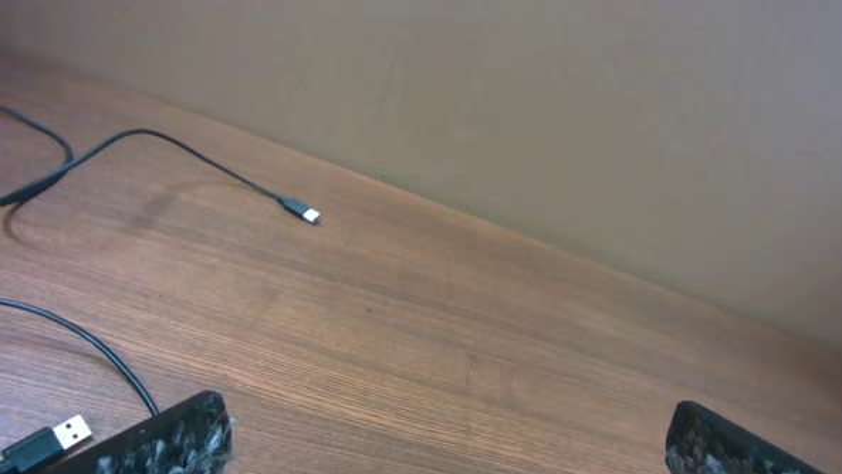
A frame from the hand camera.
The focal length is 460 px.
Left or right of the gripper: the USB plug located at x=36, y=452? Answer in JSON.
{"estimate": "left"}
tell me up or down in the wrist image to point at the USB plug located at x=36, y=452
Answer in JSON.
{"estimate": "down"}
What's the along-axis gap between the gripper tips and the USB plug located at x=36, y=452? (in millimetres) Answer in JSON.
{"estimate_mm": 77}
